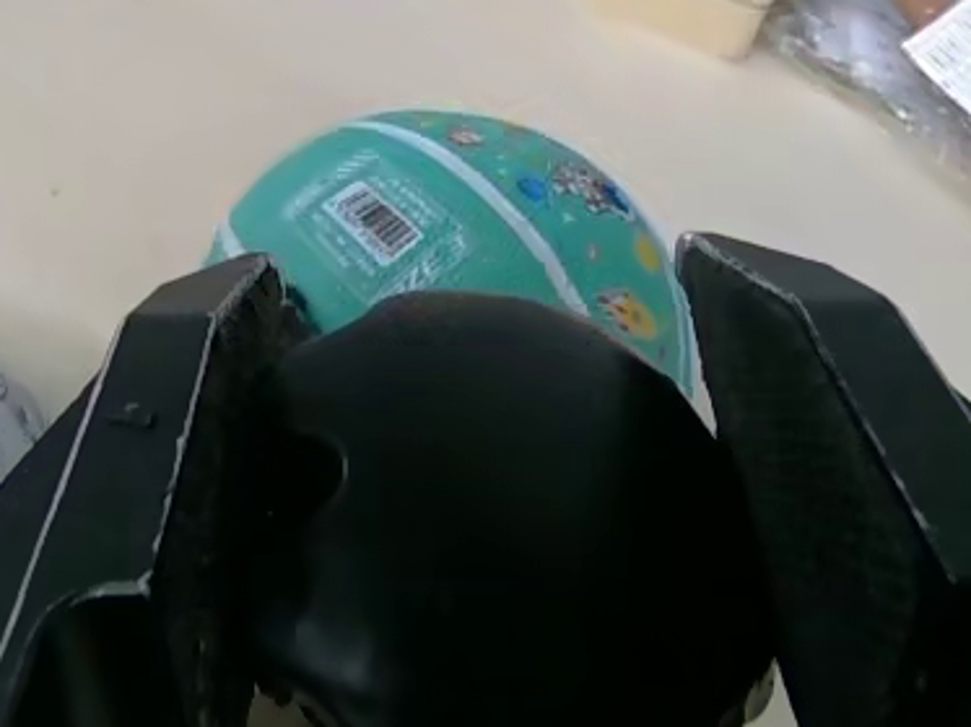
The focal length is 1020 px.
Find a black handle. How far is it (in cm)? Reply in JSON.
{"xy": [512, 585], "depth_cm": 6.9}
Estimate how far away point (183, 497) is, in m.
0.062
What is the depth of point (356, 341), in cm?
8.6
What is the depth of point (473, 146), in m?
0.305
